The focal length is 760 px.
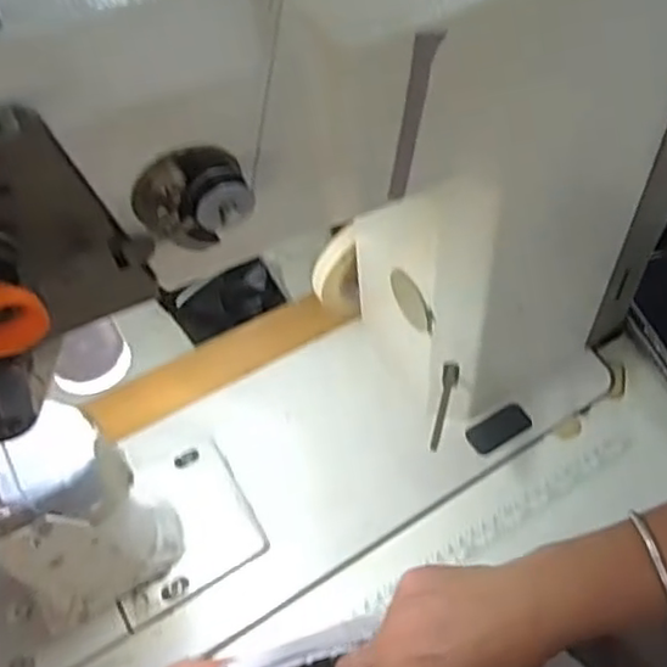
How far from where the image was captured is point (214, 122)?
27.5cm

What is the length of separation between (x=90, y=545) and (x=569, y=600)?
0.898 feet

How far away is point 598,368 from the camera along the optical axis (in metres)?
0.63

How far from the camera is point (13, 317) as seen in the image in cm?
25.6

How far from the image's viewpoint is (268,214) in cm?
30.6

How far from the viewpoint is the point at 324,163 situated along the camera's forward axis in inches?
11.95

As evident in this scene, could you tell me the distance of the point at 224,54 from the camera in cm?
25.8

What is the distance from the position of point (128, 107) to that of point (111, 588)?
1.188 ft

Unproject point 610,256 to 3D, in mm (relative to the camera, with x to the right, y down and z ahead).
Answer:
(203, -57, 522)

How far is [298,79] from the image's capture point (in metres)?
0.27

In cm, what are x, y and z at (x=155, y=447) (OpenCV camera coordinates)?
(-12.7, 8.4, 61.4)

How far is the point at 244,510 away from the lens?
591 millimetres

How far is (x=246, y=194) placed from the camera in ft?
0.94

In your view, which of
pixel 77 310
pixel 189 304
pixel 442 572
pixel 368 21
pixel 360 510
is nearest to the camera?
pixel 368 21

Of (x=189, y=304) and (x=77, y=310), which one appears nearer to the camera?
(x=77, y=310)

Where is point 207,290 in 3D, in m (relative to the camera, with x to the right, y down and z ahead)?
(-0.103, -0.040, 0.699)

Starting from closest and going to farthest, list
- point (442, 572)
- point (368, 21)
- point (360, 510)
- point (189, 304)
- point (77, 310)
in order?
point (368, 21) → point (77, 310) → point (442, 572) → point (360, 510) → point (189, 304)

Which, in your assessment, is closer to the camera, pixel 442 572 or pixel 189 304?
pixel 442 572

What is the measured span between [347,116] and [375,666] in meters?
0.29

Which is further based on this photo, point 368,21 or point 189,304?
point 189,304

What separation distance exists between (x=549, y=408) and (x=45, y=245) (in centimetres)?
44.2

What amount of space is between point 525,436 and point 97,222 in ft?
1.36

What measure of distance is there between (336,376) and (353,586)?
164 millimetres
